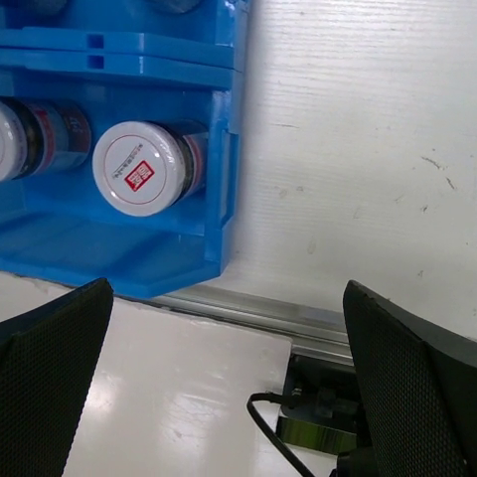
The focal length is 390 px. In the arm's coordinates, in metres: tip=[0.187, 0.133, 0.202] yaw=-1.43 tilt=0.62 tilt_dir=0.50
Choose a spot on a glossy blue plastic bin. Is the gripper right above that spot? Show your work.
Glossy blue plastic bin: pixel (128, 60)
Going straight down, the gripper lands at: (291, 195)
Gap right in the picture ≈ -0.080 m
Gap up in the picture ≈ 0.093 m
Picture right, in the arm's axes = (cos(yaw), sin(yaw)) = (cos(-1.43), sin(-1.43)) = (0.140, -0.990)
Picture up, in the arm's axes = (-sin(yaw), cos(yaw)) = (0.990, 0.140)
Move = gap right × picture right + gap up × picture up = -0.080 × (0.140, -0.990) + 0.093 × (0.990, 0.140) = (0.081, 0.092) m
New position = tip + move = (0.187, 0.133) + (0.081, 0.092) = (0.268, 0.225) m
Length of the move = √(0.081² + 0.092²) = 0.123 m
Lined up (within 0.02 m)? 0.123 ≥ 0.02, so no
